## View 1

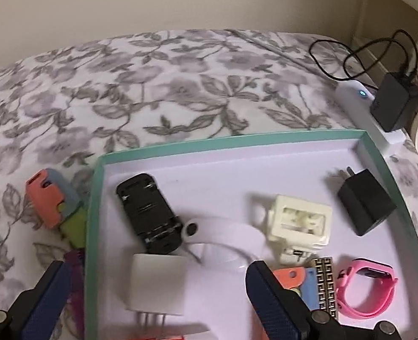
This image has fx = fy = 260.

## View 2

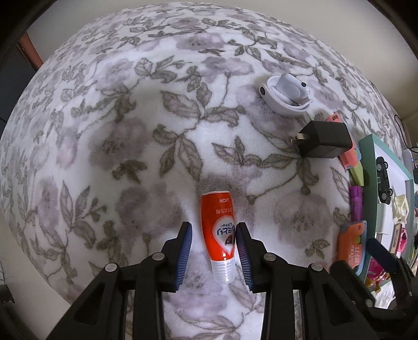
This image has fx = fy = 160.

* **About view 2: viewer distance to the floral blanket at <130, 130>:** 138 mm.
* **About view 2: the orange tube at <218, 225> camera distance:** 109 mm.
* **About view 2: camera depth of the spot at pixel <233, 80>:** 158 mm.
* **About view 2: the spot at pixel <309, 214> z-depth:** 138 mm.
